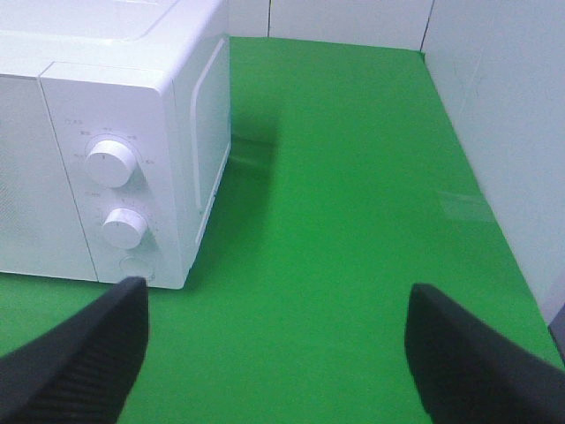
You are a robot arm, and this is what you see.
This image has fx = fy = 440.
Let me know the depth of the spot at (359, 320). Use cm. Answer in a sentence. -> In camera coordinates, the spot at (359, 320) has a depth of 47.5 cm.
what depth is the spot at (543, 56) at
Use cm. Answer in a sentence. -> The depth of the spot at (543, 56) is 53.5 cm.
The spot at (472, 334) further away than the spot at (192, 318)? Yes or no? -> No.
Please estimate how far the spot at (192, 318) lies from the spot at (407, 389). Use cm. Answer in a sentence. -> The direct distance between the spot at (192, 318) and the spot at (407, 389) works out to 22.2 cm.
